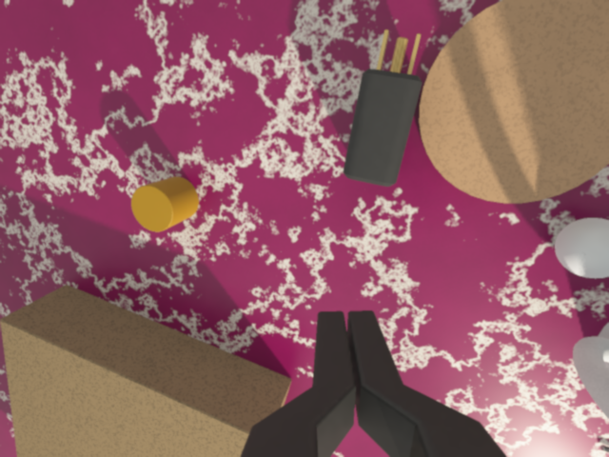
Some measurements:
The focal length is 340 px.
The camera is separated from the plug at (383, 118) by 0.138 m.
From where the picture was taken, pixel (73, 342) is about 0.223 m away.
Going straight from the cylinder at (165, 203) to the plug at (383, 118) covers 0.124 m.
